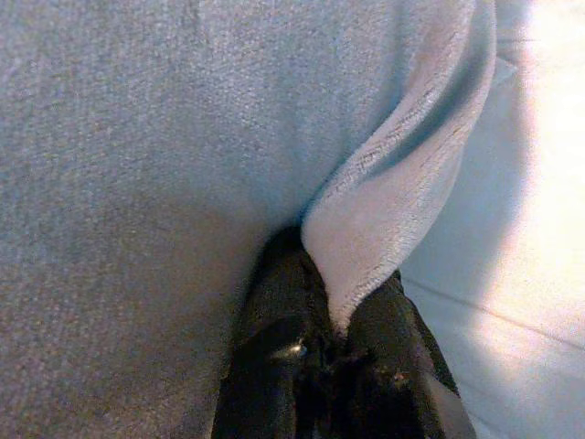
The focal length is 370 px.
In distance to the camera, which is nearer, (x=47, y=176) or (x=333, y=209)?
(x=47, y=176)

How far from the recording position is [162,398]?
0.219 ft

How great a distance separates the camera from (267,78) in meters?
0.062

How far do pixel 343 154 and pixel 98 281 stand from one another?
50 millimetres

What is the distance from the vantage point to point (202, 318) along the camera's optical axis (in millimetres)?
70

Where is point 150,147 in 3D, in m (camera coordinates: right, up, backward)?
(-0.021, 0.011, -0.056)

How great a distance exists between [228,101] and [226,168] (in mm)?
11

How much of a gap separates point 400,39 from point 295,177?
0.109 ft

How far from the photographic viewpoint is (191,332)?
0.225ft

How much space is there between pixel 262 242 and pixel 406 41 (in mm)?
49

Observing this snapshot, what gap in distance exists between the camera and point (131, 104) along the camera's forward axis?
0.180ft

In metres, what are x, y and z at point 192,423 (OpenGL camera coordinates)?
(-0.019, -0.039, -0.070)

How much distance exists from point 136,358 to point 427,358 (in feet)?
0.155

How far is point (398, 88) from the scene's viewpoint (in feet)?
0.245

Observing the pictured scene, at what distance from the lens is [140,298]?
60 millimetres

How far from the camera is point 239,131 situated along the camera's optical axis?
0.063 meters

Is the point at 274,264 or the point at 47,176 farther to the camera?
the point at 274,264

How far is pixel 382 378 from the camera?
5.6cm

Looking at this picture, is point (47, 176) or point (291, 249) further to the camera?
point (291, 249)

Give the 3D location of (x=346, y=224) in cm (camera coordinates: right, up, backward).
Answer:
(1.1, -0.1, -7.4)

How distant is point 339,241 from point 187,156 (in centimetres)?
3.2
